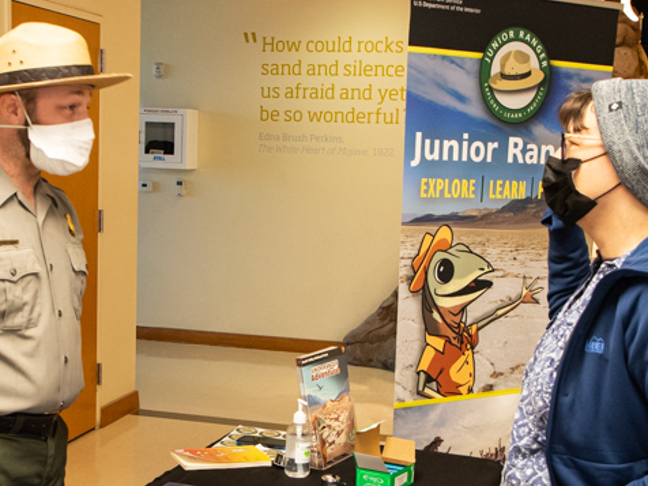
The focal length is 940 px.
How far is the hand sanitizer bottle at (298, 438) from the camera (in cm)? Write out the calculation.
Endpoints: (298, 398), (297, 478)
Real size ≈ 20.6 cm
Size in pixels = √((298 − 297)² + (478 − 398)²) = 80 px
Depth = focal length × real size / size in pixels = 940 × 20.6 / 80 = 242.1 cm
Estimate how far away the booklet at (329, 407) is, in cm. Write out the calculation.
Endpoints: (318, 350), (335, 464)
Real size ≈ 30.9 cm
Size in pixels = √((335 − 318)² + (464 − 350)²) = 115 px
Depth = focal length × real size / size in pixels = 940 × 30.9 / 115 = 252.6 cm
